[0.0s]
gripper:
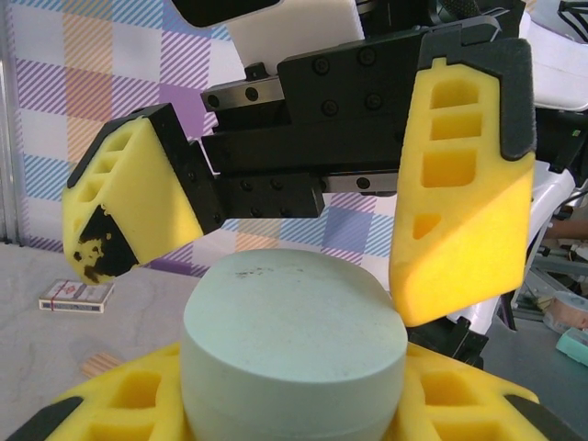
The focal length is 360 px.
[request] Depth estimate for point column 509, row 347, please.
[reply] ~25.1 inches
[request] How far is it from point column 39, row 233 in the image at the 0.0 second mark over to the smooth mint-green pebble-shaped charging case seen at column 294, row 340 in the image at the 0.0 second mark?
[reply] ~35.1 inches
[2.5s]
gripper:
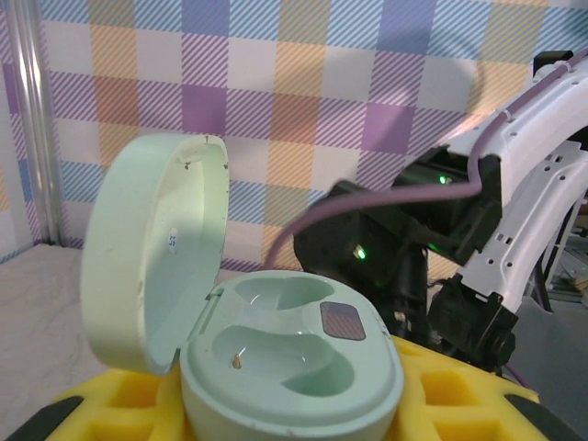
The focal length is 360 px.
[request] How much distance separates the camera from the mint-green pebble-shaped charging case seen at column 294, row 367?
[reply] ~2.8 inches
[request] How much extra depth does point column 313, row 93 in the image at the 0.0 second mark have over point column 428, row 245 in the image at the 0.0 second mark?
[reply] ~2.5 inches
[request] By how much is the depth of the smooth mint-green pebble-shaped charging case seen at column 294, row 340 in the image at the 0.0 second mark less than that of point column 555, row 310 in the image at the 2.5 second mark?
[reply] 24.7 inches
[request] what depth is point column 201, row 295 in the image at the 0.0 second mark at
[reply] ~2.7 inches
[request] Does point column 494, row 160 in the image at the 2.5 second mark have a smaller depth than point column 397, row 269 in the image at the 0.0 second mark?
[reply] no
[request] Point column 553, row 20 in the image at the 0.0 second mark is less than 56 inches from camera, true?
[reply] yes
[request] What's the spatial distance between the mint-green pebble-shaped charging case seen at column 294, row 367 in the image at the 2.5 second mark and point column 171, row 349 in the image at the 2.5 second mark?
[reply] ~1.0 inches
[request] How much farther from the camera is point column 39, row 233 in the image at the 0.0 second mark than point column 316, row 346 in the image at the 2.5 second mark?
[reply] 27.4 inches
